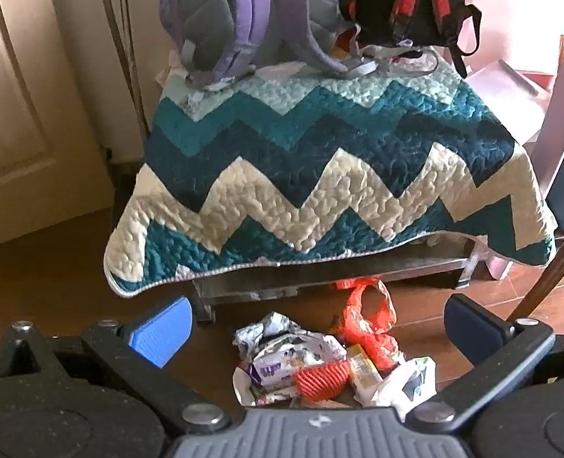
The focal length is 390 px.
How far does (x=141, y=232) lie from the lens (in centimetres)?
56.0

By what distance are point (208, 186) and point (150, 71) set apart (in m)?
0.50

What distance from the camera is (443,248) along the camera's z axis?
2.490 ft

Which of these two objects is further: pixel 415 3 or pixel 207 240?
pixel 415 3

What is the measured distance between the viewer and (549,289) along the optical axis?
1.914 feet

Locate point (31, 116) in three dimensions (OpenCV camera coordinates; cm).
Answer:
(-63.8, -26.7, 81.7)

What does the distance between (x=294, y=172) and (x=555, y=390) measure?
19.45 inches

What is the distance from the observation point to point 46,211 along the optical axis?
1.02 m

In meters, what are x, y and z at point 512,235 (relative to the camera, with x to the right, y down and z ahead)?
(0.416, 0.016, 0.627)

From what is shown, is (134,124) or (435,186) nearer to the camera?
(435,186)

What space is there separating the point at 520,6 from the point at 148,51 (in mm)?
973

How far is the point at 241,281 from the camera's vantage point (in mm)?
756

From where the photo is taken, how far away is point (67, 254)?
0.99 m

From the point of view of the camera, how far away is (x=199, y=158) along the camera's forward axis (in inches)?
22.50

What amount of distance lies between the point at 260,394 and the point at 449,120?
22.95 inches

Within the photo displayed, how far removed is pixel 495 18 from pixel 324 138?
687mm

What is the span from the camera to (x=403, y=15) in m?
0.70

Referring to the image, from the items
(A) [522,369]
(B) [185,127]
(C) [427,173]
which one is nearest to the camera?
(A) [522,369]

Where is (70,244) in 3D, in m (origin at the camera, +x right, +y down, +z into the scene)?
(-0.608, 0.051, 1.015)

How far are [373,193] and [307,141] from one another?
126 mm

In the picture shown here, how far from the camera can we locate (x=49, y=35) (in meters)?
0.70

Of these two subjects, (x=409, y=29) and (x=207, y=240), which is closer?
(x=207, y=240)

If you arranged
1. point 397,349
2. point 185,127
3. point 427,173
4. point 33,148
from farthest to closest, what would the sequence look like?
1. point 33,148
2. point 397,349
3. point 185,127
4. point 427,173
